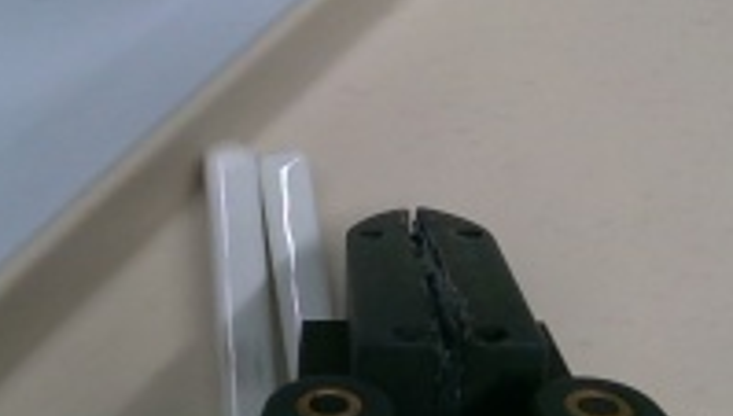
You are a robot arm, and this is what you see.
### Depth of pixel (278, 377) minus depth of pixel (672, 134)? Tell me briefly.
About -28 mm.

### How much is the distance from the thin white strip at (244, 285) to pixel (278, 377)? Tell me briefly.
Around 14 mm.

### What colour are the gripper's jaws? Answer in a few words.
Black

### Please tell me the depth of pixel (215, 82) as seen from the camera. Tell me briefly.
Roughly 118 mm from the viewpoint.

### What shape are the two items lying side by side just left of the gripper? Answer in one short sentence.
They are long, narrow bars.

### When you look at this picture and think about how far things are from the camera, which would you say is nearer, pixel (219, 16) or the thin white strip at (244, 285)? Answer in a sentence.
It looks like the thin white strip at (244, 285) is nearer.

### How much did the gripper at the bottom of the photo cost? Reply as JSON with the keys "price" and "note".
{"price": null, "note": "The photo doesn't show what the gripper cost."}

